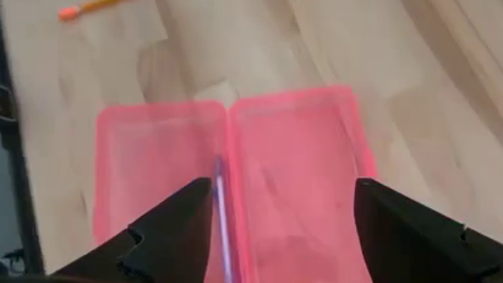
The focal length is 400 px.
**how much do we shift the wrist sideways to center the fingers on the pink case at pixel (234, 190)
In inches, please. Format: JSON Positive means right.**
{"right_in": -1.0}

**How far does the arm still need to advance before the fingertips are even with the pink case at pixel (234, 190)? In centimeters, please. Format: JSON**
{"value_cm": 24.7}

